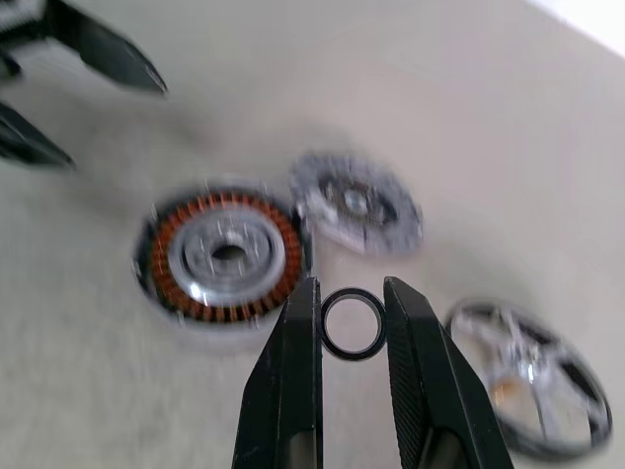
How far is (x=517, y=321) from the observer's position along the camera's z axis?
0.198 metres

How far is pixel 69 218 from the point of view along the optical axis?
20.5cm

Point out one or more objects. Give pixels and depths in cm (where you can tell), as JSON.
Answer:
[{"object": "motor housing", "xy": [223, 256], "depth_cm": 19.2}, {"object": "spoked rotor", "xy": [528, 387], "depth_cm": 17.9}, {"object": "small dark ring", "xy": [352, 324]}]

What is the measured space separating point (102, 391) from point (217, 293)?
0.061 metres

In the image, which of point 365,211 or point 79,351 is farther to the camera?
point 365,211

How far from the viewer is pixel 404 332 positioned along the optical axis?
0.263 ft

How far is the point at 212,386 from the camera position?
6.68 inches

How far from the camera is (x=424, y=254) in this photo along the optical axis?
230mm

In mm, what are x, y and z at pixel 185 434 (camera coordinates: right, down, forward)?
(-51, 81, 156)

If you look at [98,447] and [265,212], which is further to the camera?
[265,212]

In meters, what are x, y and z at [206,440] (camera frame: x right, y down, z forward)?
(-0.043, 0.084, 0.156)

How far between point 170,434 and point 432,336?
128 millimetres

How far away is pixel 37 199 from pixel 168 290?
0.101 metres

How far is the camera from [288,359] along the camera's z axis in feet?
0.233

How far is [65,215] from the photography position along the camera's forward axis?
0.206 meters

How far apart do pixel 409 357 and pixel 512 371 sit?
0.139 metres

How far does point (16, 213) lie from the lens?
20.1 centimetres

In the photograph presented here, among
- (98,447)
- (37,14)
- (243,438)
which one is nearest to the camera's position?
(243,438)
